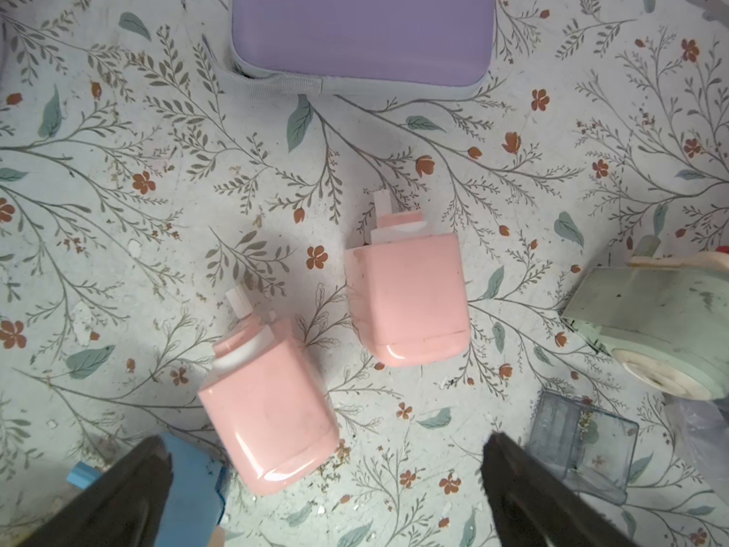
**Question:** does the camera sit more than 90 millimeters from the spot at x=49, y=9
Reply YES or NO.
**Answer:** YES

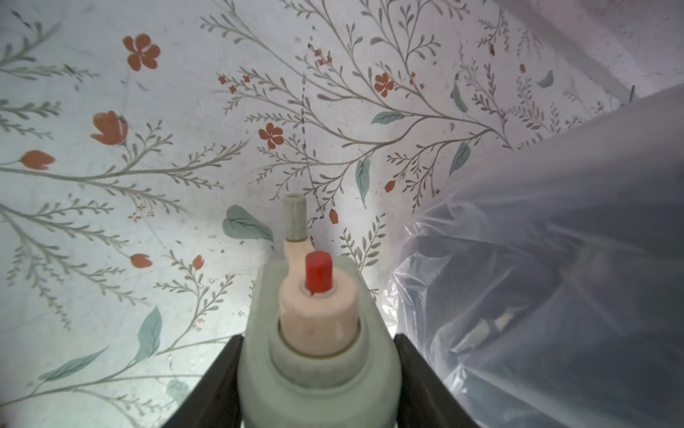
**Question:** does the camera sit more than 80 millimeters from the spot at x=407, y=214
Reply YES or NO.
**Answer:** YES

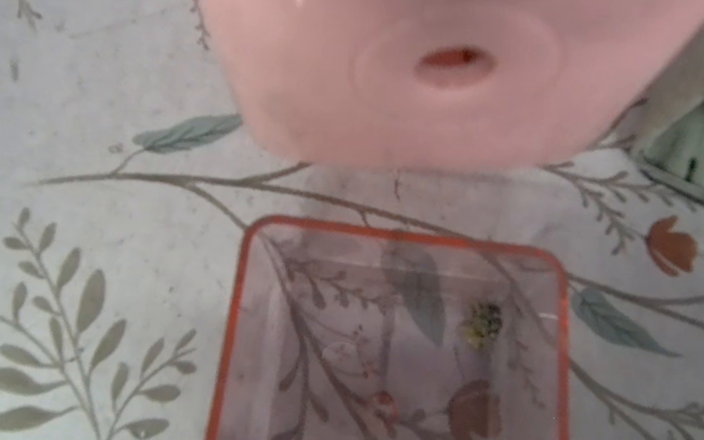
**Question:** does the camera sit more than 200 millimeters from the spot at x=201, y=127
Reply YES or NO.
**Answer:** NO

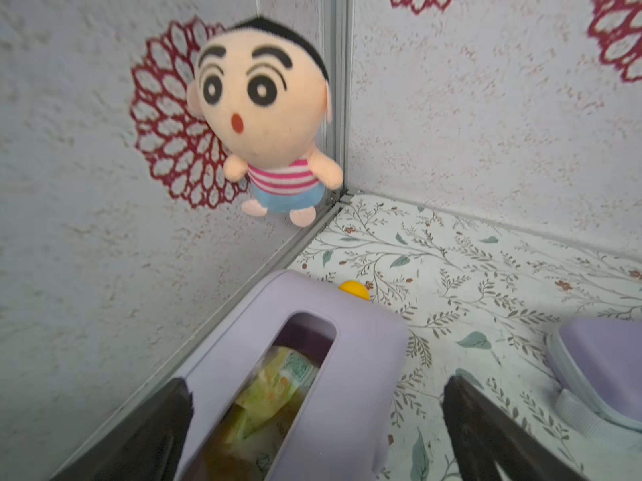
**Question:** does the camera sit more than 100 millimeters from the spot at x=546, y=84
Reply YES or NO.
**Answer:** YES

